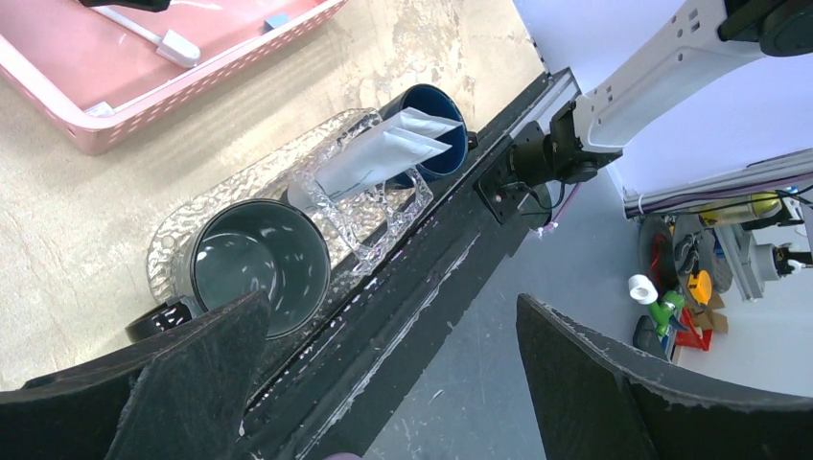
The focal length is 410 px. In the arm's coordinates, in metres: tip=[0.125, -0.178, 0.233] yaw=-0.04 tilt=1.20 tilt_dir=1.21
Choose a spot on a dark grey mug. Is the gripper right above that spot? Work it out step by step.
Dark grey mug: at (258, 248)
Spot straight below the gripper: (218, 317)
Error right in the image ~ 0.019 m
Error up in the image ~ 0.055 m
Image right, in the arm's axes = (cos(yaw), sin(yaw)) = (cos(-0.04), sin(-0.04)) = (0.999, -0.040)
Image up, in the arm's axes = (-sin(yaw), cos(yaw)) = (0.040, 0.999)
Move = error right * image right + error up * image up = 0.019 * (0.999, -0.040) + 0.055 * (0.040, 0.999) = (0.021, 0.054) m
Goal = tip + move = (0.125, -0.178) + (0.021, 0.054) = (0.146, -0.124) m
Length of the move = sqrt(0.021**2 + 0.054**2) = 0.058 m
Lined up (within 0.02 m)? 0.058 >= 0.02, so no
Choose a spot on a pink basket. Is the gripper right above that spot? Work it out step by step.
Pink basket: at (77, 66)
Spot straight below the gripper: (218, 317)
Error right in the image ~ -0.115 m
Error up in the image ~ 0.170 m
Image right, in the arm's axes = (cos(yaw), sin(yaw)) = (cos(-0.04), sin(-0.04)) = (0.999, -0.040)
Image up, in the arm's axes = (-sin(yaw), cos(yaw)) = (0.040, 0.999)
Move = error right * image right + error up * image up = -0.115 * (0.999, -0.040) + 0.170 * (0.040, 0.999) = (-0.108, 0.174) m
Goal = tip + move = (0.125, -0.178) + (-0.108, 0.174) = (0.017, -0.004) m
Length of the move = sqrt((-0.108)**2 + 0.174**2) = 0.205 m
Lined up (within 0.02 m)? 0.205 >= 0.02, so no
